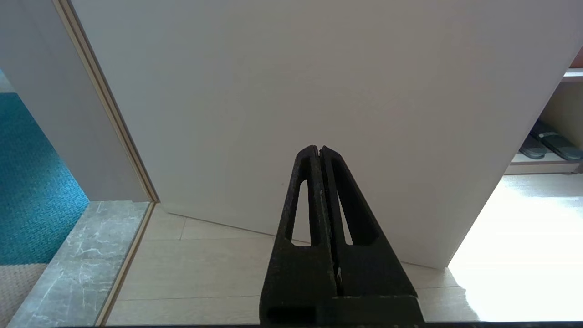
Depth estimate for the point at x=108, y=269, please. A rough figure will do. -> 86 cm
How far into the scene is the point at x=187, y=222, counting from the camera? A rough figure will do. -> 100 cm
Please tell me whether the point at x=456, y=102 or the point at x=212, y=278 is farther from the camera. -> the point at x=212, y=278
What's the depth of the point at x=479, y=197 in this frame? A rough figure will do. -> 65 cm
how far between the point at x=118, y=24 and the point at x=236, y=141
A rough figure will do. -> 35 cm
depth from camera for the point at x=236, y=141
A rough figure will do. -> 74 cm
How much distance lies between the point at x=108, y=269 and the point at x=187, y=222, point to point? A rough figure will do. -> 26 cm
